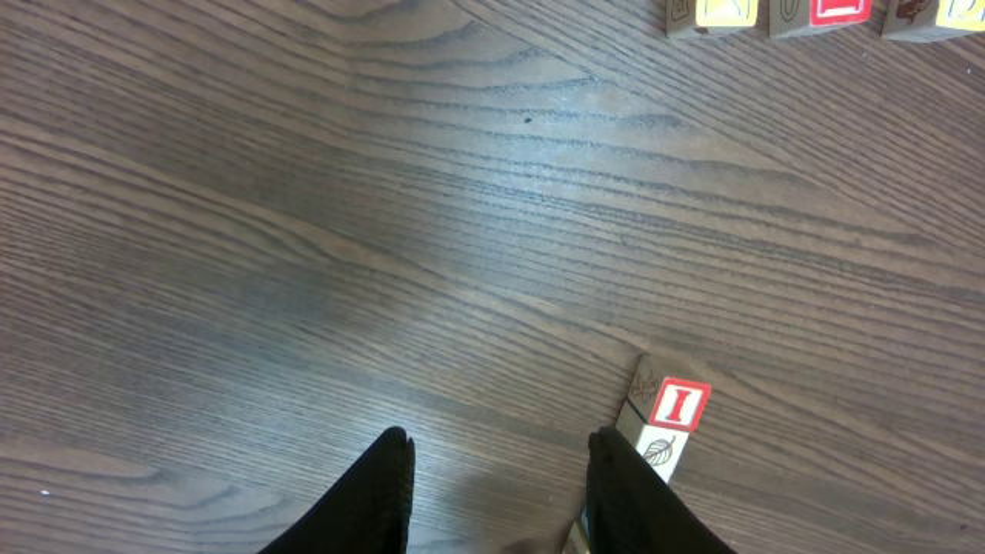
Side of the red-bordered block at (682, 399) with respect to the end effector: left or right?

Right.

If the gripper moves 7 cm in the direction it points, is it still short of the red-bordered block at (682, 399), or not? True or false?

True.

